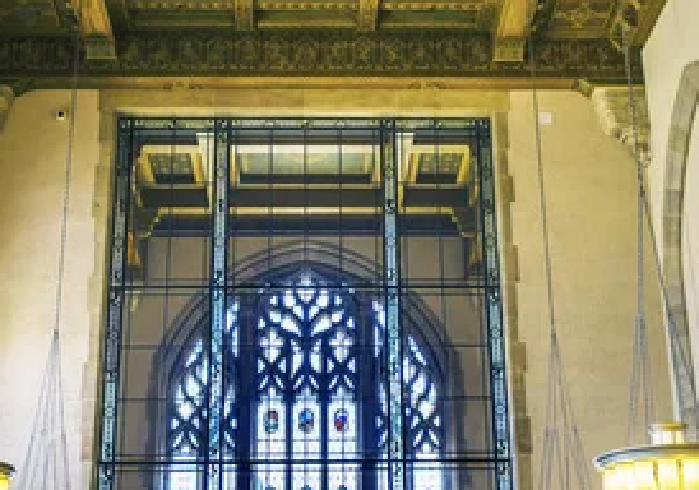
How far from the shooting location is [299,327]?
17.0 metres

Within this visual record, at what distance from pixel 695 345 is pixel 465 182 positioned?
4546mm

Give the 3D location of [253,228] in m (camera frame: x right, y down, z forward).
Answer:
(-1.33, -0.23, 17.84)

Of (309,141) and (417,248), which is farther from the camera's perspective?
(417,248)

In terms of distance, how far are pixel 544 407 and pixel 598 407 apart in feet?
1.94

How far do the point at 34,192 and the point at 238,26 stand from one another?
3148 mm

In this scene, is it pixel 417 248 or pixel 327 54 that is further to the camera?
pixel 417 248

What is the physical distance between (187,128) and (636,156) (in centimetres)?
537

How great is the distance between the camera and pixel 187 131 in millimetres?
15755

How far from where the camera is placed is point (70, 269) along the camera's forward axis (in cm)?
1464

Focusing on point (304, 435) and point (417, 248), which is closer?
point (304, 435)

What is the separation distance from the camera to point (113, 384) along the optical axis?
48.0 feet

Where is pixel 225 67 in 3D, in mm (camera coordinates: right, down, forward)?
(-1508, -2162, 15565)

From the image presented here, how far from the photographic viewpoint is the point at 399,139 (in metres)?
16.0

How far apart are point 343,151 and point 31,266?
4599 mm

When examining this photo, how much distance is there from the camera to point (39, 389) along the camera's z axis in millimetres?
14070

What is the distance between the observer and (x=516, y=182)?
15360mm

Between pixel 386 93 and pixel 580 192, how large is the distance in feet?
8.57

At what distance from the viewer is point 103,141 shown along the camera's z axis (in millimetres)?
15297

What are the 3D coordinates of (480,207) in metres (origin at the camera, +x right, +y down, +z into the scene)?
(1.58, -0.45, 15.54)

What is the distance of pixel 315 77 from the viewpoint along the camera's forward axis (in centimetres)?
1560
